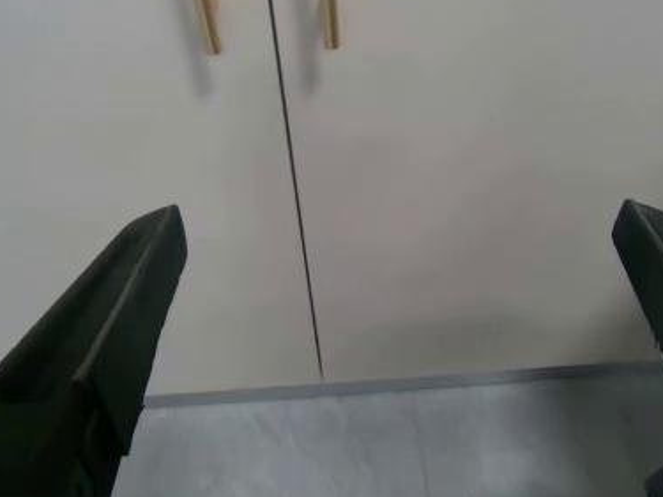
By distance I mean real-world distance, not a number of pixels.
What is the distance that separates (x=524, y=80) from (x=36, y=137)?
0.411 meters

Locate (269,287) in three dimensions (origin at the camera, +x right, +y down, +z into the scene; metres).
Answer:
(-0.068, 0.043, 0.642)

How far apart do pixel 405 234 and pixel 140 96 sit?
278 millimetres

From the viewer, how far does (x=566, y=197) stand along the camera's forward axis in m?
0.547

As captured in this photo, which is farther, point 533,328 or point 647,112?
point 533,328

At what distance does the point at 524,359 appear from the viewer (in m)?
0.751

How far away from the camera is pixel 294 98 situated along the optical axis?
0.471 m

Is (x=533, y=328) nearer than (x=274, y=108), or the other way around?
(x=274, y=108)

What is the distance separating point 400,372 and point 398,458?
11.2cm

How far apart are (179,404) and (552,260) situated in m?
0.533

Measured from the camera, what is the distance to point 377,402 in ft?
2.591

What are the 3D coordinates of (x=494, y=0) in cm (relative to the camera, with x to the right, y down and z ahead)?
(11.8, -18.0, 41.1)

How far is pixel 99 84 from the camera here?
0.460 meters

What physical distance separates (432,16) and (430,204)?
0.187m

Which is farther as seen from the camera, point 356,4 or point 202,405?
point 202,405

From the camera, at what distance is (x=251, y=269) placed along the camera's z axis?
2.032 ft

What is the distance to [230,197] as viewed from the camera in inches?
21.55

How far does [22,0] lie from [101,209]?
20.0cm

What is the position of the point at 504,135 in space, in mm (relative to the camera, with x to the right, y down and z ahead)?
(152, -99, 496)

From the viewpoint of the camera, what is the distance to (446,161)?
1.696ft

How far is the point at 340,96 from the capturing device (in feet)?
1.541
